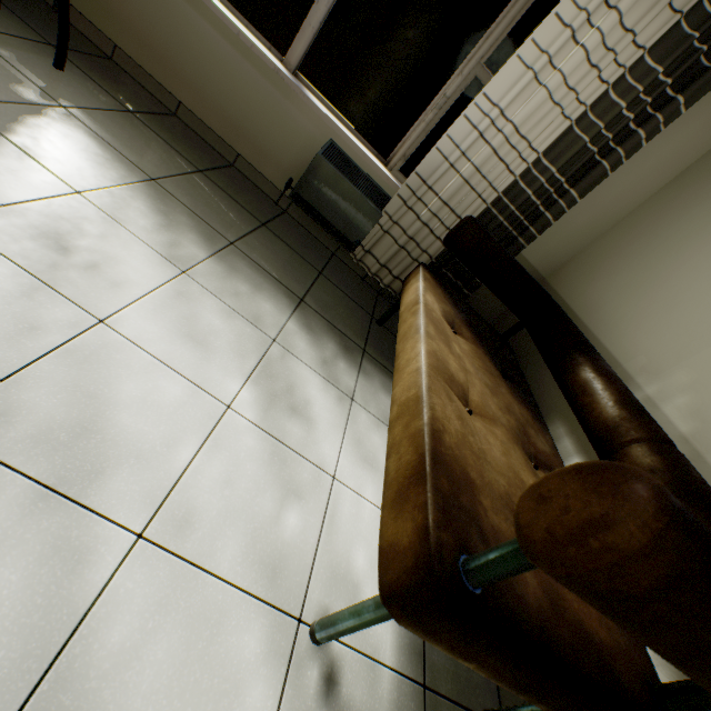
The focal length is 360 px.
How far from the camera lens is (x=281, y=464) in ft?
4.27

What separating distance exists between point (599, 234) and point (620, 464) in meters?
2.70

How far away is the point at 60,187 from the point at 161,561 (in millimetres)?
1490

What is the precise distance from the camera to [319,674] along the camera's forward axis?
3.14 feet

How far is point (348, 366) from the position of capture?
2.03 m

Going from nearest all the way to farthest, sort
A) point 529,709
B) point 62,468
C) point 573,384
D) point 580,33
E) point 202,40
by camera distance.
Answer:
1. point 62,468
2. point 529,709
3. point 573,384
4. point 580,33
5. point 202,40

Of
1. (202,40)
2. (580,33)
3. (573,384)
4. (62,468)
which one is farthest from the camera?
(202,40)

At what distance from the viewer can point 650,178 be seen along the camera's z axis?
2406 mm

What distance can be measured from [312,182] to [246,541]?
240 cm

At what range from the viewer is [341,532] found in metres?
1.29

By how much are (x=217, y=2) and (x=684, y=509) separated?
3317 millimetres

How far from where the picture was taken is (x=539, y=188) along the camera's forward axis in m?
2.40

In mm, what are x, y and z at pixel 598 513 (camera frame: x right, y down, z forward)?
(364, 237, 533)

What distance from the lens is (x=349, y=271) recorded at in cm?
296

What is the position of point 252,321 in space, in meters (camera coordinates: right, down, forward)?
(-0.49, -0.16, 1.71)

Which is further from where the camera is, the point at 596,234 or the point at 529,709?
the point at 596,234

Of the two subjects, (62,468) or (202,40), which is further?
(202,40)

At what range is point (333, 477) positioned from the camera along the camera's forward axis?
143 cm

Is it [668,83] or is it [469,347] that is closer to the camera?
[469,347]

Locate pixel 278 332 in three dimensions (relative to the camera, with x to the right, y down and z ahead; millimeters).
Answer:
(-389, -115, 1789)

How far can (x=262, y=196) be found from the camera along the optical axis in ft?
9.01

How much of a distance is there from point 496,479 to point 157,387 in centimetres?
113

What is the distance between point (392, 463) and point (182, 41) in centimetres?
304
